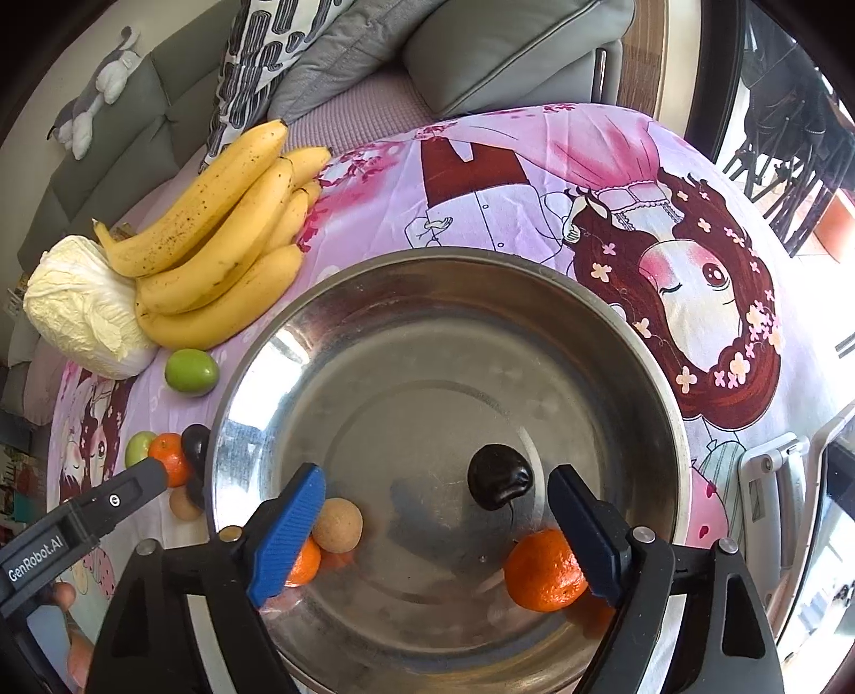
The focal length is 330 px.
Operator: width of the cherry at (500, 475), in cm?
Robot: I'd estimate 2.9cm.
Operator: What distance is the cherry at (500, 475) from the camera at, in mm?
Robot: The camera is 133mm from the cherry at (500, 475).
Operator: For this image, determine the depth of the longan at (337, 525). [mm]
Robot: Maybe 137mm.
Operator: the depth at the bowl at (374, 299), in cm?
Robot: The depth is 17.7cm.
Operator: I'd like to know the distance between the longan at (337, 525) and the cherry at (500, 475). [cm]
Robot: Roughly 7.8cm in a straight line.
